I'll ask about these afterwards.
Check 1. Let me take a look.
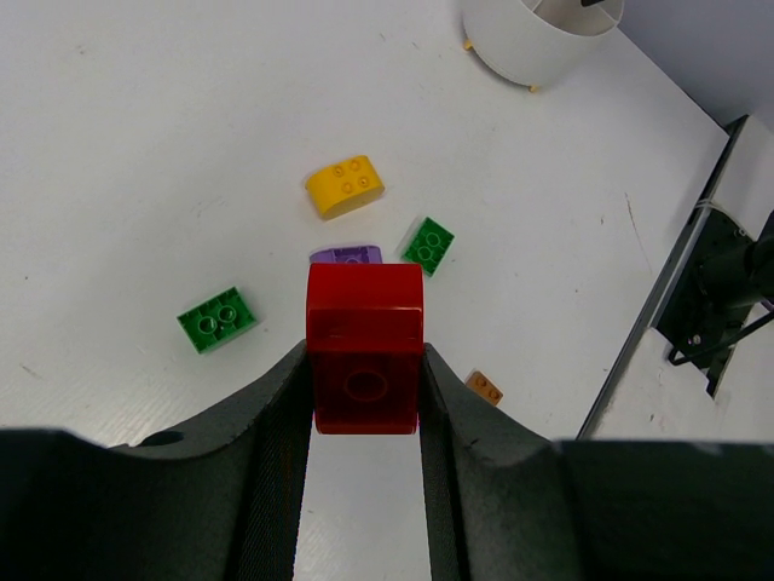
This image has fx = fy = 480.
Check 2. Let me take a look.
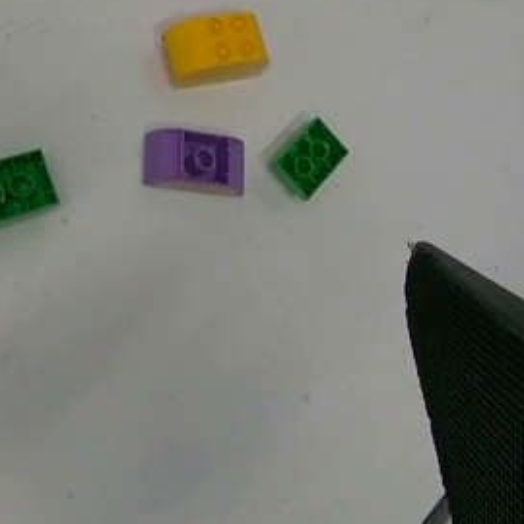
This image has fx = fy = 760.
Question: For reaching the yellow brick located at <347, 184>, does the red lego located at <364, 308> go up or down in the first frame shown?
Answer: up

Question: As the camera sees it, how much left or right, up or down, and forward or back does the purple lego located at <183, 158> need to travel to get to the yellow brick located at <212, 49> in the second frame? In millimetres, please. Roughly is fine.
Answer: right: 17, up: 64 and forward: 10

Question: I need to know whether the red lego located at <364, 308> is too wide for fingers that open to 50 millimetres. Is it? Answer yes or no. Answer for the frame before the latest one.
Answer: No.

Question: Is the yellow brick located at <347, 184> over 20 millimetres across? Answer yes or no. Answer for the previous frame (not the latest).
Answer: Yes.

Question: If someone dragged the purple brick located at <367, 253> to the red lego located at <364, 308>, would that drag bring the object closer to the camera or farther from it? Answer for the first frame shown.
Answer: closer

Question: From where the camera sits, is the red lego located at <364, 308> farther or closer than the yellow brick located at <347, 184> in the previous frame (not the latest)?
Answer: closer

